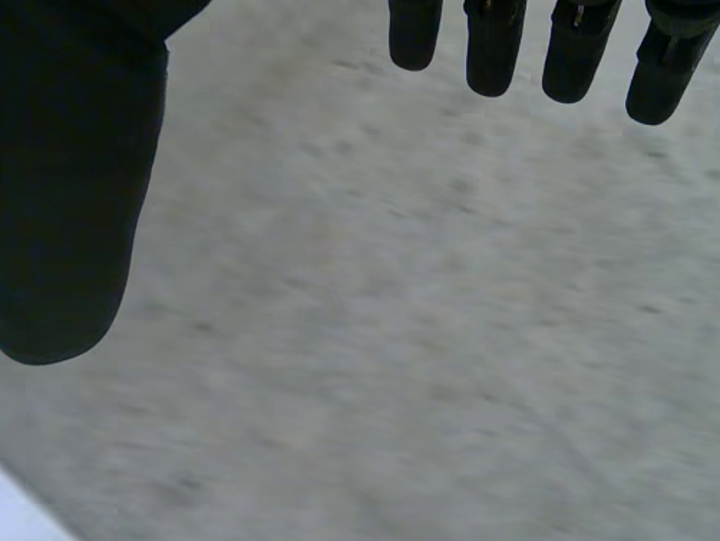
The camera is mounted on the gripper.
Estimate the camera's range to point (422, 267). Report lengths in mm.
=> about 473 mm
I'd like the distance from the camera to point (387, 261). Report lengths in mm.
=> about 471 mm
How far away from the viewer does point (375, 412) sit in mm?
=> about 447 mm
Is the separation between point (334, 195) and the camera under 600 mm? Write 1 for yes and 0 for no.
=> 1
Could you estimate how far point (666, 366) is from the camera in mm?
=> about 481 mm
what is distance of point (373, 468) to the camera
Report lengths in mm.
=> about 439 mm
